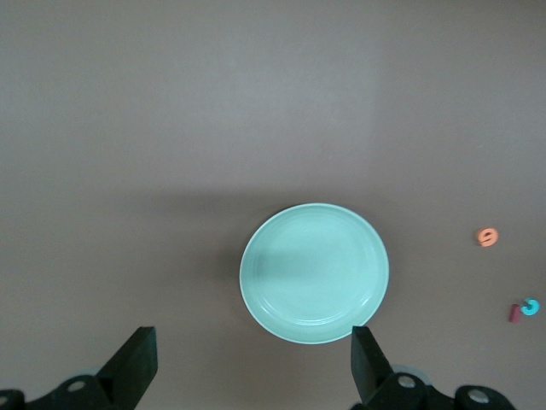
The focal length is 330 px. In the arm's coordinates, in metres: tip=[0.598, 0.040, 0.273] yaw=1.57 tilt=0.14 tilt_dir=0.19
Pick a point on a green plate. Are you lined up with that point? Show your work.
Green plate: at (313, 272)
Spot straight below the gripper: (262, 207)
Offset right in the image ≈ 0.069 m
Offset up in the image ≈ -0.094 m
Image right, in the arm's axes = (cos(yaw), sin(yaw)) = (cos(1.57), sin(1.57)) = (0.001, 1.000)
Image up, in the arm's axes = (-sin(yaw), cos(yaw)) = (-1.000, 0.001)
Move = offset right × image right + offset up × image up = 0.069 × (0.001, 1.000) + (-0.094) × (-1.000, 0.001) = (0.094, 0.069) m
New position = tip + move = (0.598, 0.040) + (0.094, 0.069) = (0.692, 0.109) m
Distance to move = √(0.094² + 0.069²) = 0.117 m
Lined up (within 0.02 m)? 0.117 ≥ 0.02, so no
